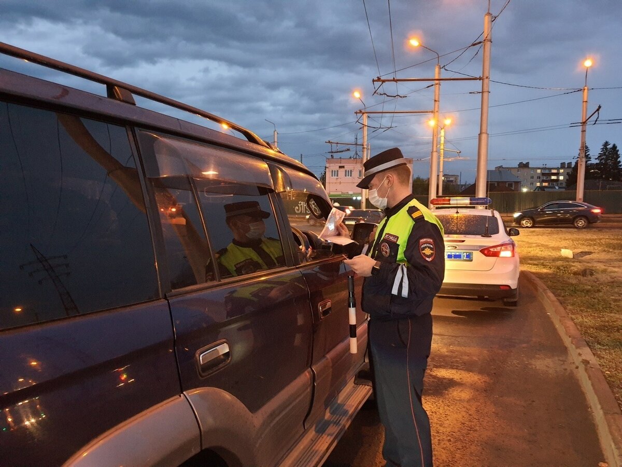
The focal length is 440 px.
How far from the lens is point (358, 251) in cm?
329

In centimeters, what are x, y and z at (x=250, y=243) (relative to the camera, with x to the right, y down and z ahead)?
(-30, 5, 219)

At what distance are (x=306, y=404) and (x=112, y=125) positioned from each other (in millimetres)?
1644

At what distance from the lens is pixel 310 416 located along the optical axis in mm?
2385

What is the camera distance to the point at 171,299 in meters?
1.48

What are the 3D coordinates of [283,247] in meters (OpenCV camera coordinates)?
(-0.15, 0.08, 2.42)

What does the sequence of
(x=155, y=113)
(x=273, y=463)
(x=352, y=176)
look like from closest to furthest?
(x=155, y=113), (x=273, y=463), (x=352, y=176)

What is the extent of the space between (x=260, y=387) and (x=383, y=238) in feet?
3.60

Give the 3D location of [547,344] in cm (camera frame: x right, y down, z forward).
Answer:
(296, 138, 549)

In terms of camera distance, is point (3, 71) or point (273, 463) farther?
point (273, 463)

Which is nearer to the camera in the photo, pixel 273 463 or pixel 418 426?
pixel 273 463

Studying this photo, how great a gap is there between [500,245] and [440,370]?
2.80m

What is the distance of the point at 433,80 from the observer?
1720 centimetres

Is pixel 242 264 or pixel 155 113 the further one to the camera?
pixel 242 264

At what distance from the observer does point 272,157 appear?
2.48 m

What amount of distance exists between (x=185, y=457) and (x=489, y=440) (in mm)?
2776

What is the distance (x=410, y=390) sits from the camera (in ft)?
8.00

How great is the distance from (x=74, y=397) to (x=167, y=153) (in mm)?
887

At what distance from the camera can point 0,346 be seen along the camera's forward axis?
100cm

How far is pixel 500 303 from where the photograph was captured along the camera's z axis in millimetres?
7629

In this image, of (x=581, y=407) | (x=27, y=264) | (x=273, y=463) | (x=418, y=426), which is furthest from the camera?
(x=581, y=407)

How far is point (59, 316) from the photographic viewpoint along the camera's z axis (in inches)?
45.7

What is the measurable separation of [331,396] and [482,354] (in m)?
3.10
